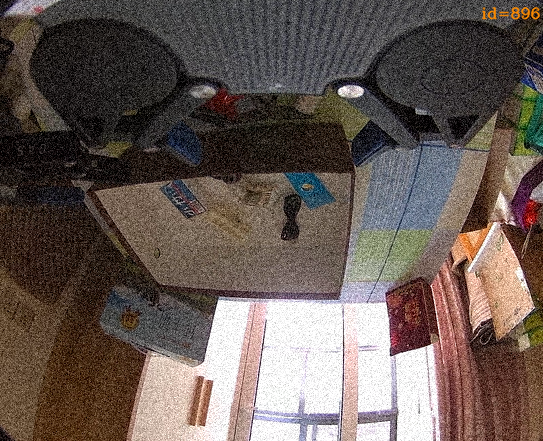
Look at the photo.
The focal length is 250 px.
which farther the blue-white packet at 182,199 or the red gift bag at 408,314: The red gift bag
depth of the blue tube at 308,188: 36.7cm
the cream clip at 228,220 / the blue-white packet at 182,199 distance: 8.3cm
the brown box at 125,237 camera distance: 35.4cm
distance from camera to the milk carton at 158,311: 54.1cm
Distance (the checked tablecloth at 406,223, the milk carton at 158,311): 57.3cm
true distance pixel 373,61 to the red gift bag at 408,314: 55.7cm
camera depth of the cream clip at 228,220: 41.4cm
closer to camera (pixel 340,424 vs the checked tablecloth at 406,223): The checked tablecloth at 406,223
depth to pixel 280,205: 40.8cm
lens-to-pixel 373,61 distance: 4.7cm
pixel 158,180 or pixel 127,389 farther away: Pixel 127,389
